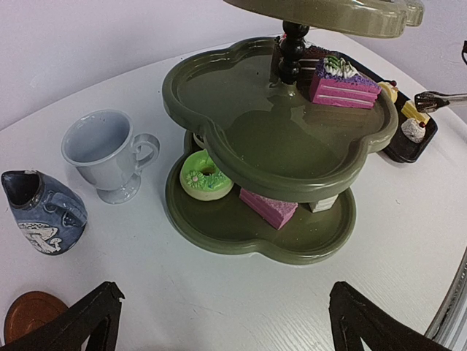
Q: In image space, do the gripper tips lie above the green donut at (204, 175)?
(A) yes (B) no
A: (B)
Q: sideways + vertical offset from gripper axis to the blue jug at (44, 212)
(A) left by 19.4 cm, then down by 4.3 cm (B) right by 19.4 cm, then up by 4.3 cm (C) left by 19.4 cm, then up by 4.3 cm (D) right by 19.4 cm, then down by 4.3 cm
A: (A)
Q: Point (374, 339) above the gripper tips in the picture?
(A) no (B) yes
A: (A)
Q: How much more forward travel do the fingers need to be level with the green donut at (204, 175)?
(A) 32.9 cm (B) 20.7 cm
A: (B)
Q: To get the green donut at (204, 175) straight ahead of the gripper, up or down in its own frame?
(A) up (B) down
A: (B)
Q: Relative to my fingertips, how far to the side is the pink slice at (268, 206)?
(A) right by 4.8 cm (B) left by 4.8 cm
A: (A)
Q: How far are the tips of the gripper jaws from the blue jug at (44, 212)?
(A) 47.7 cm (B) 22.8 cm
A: (B)
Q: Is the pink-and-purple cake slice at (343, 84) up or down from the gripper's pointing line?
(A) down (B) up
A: (B)
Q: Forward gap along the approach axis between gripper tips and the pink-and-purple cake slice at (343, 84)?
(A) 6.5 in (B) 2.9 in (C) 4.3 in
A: (A)
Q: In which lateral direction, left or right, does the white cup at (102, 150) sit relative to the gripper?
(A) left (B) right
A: (A)
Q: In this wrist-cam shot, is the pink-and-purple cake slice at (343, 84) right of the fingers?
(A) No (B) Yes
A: (B)
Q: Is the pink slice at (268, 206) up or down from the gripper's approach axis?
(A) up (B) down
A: (B)
